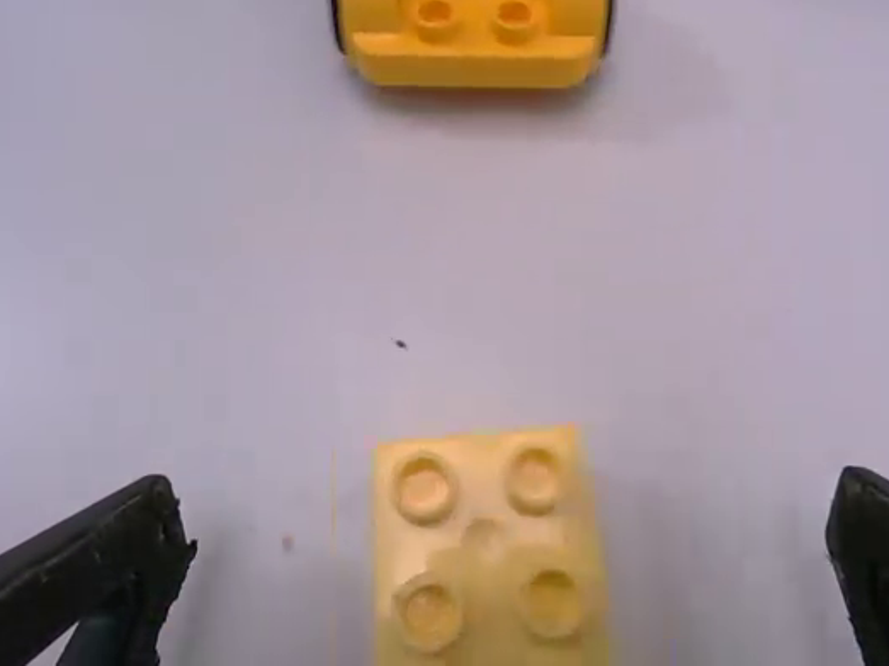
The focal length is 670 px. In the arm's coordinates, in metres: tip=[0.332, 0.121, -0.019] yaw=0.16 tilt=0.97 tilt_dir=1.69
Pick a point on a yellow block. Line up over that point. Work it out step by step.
Yellow block: pixel (490, 576)
Spot straight below the gripper: (506, 511)
Gap right in the image ≈ -0.002 m
Gap up in the image ≈ -0.009 m
Image right, in the arm's axes = (cos(yaw), sin(yaw)) = (cos(0.16), sin(0.16)) = (0.987, 0.159)
Image up, in the arm's axes = (-sin(yaw), cos(yaw)) = (-0.159, 0.987)
Move = gap right × image right + gap up × image up = -0.002 × (0.987, 0.159) + (-0.009) × (-0.159, 0.987) = (-0.001, -0.009) m
Target = tip + move = (0.332, 0.121) + (-0.001, -0.009) = (0.331, 0.112) m
Distance to move = √((-0.001)² + (-0.009)²) = 0.009 m
Already lined up (within 0.02 m)? 0.009 < 0.02, so yes
